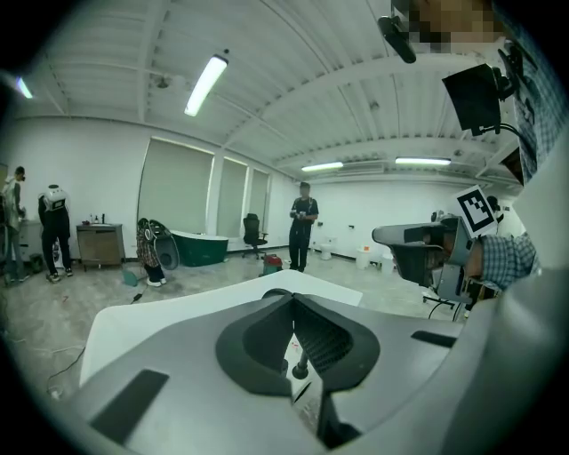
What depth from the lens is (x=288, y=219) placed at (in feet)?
16.158

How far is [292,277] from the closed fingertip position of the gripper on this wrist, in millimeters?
1224

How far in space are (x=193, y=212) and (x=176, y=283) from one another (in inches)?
66.53

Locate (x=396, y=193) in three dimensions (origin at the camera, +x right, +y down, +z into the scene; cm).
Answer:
(314.6, -95.8, 317.4)

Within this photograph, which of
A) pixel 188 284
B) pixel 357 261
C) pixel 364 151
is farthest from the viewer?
pixel 357 261

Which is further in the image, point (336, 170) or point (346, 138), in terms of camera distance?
point (336, 170)

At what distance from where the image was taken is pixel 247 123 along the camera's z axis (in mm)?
2103

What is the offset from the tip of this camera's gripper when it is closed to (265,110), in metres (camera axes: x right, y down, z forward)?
(-0.371, -1.964, 1.677)

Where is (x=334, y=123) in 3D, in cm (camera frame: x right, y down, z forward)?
(89.1, -194.0, 209.3)

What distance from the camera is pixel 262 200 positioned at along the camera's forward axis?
4158 mm

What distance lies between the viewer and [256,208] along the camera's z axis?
157.95 inches

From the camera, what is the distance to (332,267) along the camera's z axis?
3281 millimetres

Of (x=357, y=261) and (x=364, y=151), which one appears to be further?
(x=357, y=261)

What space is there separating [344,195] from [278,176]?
89.72 inches

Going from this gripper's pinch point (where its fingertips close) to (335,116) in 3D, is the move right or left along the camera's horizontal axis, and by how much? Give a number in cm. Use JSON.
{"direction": "right", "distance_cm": 83.7}

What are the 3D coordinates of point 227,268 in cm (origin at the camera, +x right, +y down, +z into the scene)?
(-117.7, 82.9, 242.8)

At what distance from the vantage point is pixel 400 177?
280.8cm

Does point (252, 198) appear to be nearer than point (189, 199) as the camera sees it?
No

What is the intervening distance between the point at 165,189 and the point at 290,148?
120.63 inches

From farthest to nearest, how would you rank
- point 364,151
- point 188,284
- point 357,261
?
point 357,261 → point 364,151 → point 188,284

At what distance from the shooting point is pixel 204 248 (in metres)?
2.347

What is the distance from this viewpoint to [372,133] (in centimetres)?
208.7

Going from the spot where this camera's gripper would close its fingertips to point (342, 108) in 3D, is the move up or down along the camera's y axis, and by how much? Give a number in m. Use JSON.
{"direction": "up", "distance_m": 1.970}

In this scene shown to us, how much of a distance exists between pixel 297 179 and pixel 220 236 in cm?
334.2

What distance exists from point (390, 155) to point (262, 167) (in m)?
3.575

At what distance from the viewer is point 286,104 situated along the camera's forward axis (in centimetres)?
156.3

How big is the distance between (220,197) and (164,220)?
1.416 meters
